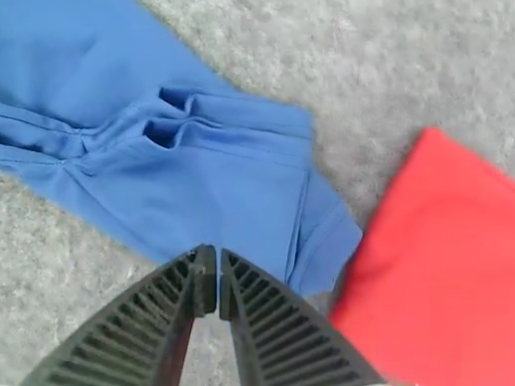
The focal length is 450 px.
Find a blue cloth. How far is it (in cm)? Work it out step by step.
Pixel: (56, 84)
Endpoints: (83, 217), (168, 31)
Size in pixels = √((168 − 83)² + (217 − 31)²) = 205 px
Physical size ≈ 11.2 cm
Distance = focal length × physical size / size in pixels = 450 × 11.2 / 205 = 24.6 cm
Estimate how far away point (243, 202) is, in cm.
25.3
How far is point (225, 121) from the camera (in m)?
0.250
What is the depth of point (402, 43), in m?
0.279
